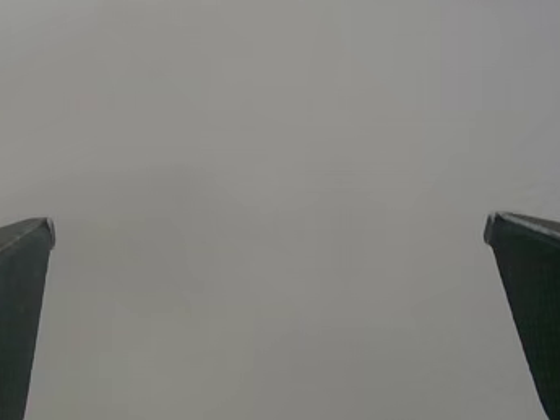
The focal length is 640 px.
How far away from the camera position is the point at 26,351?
0.083 meters

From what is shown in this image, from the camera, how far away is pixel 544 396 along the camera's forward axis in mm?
88

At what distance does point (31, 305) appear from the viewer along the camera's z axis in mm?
85

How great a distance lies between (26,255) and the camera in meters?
0.084

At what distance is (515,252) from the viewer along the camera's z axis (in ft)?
0.315

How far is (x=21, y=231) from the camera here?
0.280 feet
